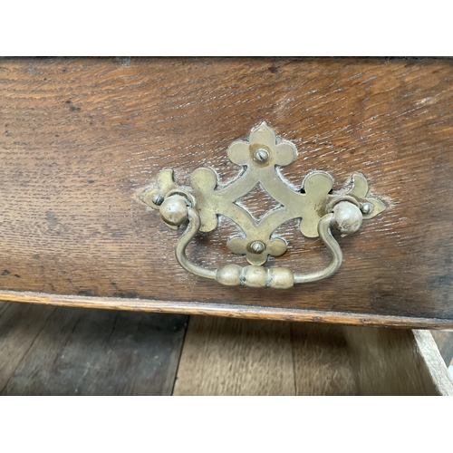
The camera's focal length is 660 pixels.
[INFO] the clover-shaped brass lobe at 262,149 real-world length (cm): 3.2
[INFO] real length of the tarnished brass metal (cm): 11.6
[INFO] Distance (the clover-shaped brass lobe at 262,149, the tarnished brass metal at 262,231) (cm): 4.6
